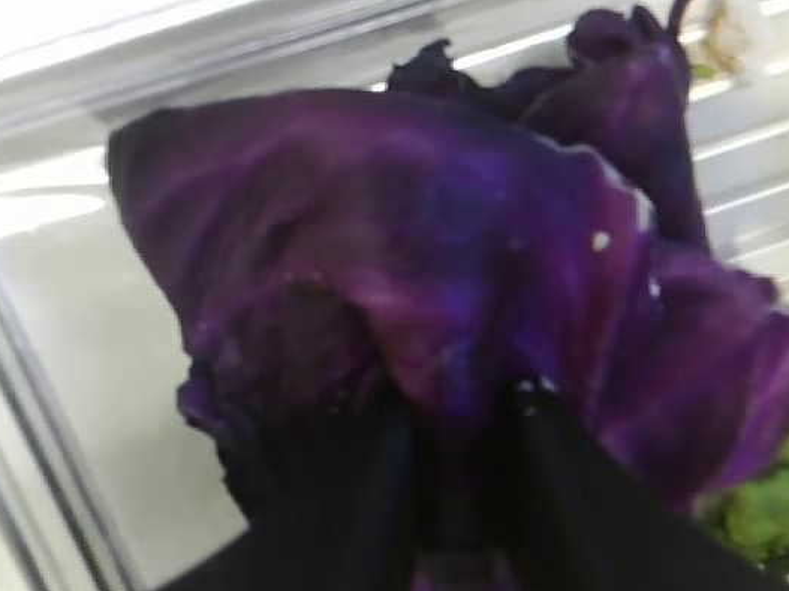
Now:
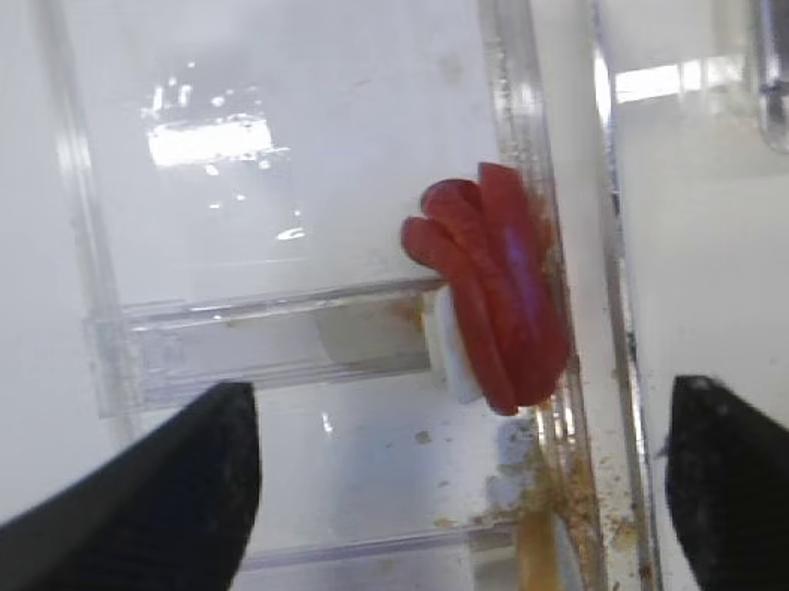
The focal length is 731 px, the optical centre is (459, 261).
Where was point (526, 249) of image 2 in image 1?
out of view
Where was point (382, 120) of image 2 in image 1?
out of view
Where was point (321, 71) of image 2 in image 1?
out of view
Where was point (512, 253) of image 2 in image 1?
out of view
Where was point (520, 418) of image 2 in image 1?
out of view
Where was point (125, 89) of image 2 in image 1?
out of view
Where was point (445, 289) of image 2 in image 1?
out of view
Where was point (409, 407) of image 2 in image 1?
out of view
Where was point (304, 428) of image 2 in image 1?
out of view
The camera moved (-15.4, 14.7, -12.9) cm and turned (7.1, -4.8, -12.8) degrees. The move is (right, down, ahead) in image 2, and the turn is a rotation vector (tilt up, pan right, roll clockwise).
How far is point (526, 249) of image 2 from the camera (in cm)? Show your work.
In image 1: out of view, so can't triangulate
Depth: about 23.7 cm
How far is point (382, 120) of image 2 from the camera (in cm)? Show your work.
In image 1: out of view, so can't triangulate
Depth: about 27.9 cm
